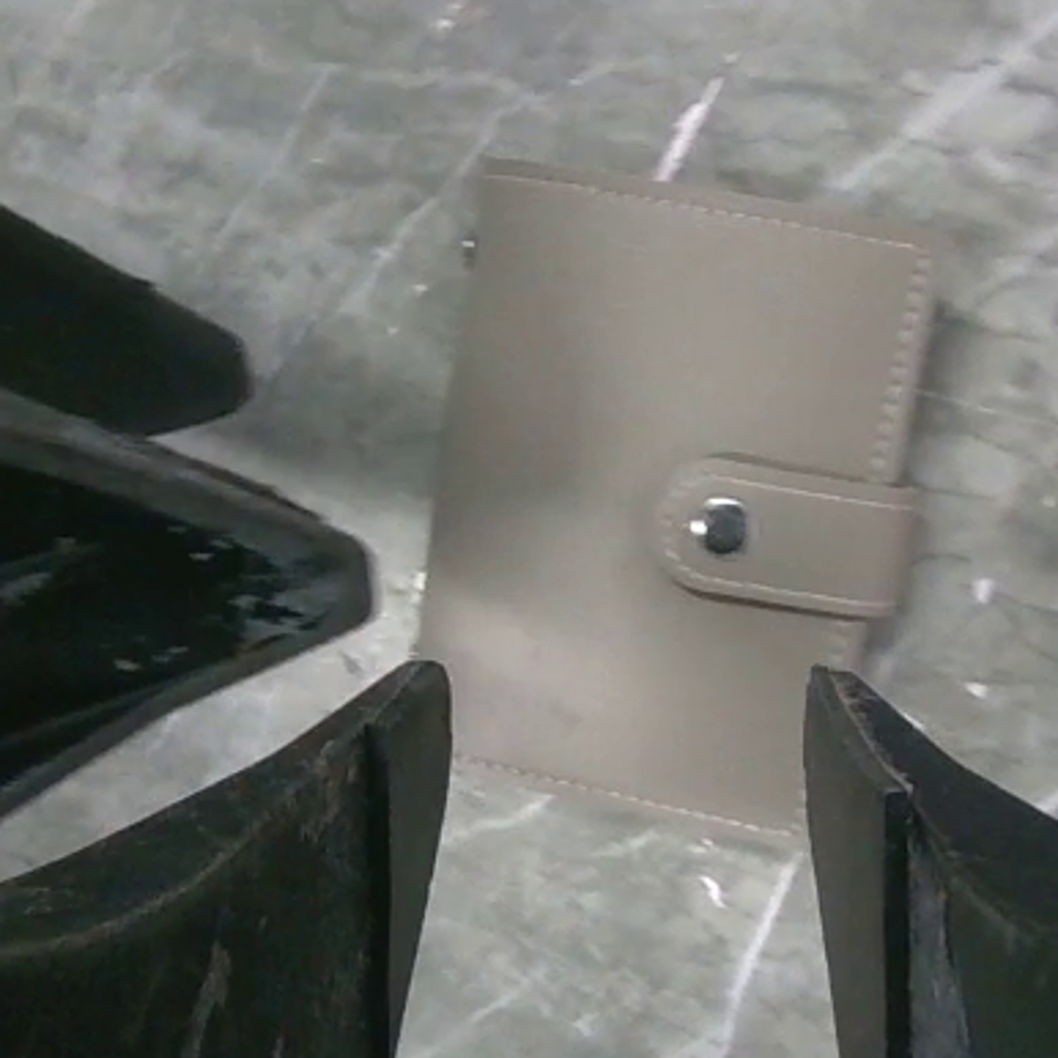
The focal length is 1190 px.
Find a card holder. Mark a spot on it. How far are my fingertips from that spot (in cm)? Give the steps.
Where the fingertips would meet: at (625, 700), depth ≈ 14.9 cm
Card holder: at (670, 508), depth ≈ 19.3 cm
Ahead = object depth − fingertip depth = 19.3 − 14.9 = 4.4 cm
Right of the fingertips ≈ 0.6 cm
Down from the fingertips ≈ -2.6 cm
Straight-line distance = √(ahead² + right² + down²) = √(4.4² + 0.6² + (-2.6)²) = 5.1 cm
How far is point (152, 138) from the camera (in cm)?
22.6
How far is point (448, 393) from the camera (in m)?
0.21
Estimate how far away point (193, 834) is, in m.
0.10
